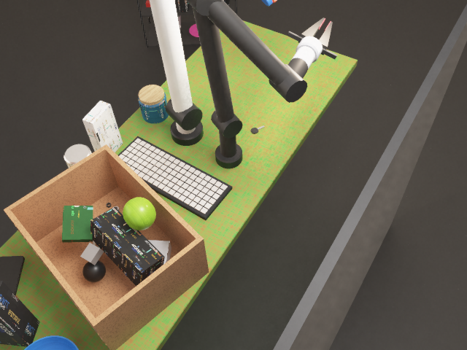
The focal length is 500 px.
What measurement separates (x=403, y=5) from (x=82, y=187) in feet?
9.170

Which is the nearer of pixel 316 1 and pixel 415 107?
pixel 415 107

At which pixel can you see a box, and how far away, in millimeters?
(102,127), 1436 millimeters

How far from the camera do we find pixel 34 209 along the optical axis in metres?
1.280

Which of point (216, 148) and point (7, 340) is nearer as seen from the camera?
point (7, 340)

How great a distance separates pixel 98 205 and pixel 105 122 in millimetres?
238

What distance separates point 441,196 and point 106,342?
6.108 ft

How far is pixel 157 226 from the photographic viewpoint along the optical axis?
1376 millimetres

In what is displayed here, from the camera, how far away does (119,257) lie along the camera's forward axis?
1201 millimetres

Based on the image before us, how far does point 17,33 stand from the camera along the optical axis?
130.97 inches

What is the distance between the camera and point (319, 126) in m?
2.735

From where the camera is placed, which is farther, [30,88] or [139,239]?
[30,88]

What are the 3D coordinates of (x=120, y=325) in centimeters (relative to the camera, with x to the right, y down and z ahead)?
(-25.1, 33.6, 112.1)

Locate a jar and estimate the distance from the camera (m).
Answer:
(152, 103), 1.541 m

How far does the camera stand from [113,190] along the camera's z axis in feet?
4.770

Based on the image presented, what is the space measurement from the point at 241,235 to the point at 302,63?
50.73 inches

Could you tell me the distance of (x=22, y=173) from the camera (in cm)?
260.3

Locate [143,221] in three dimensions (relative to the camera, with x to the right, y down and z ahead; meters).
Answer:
(-0.213, 0.109, 1.187)

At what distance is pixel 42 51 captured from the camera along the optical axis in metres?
3.203
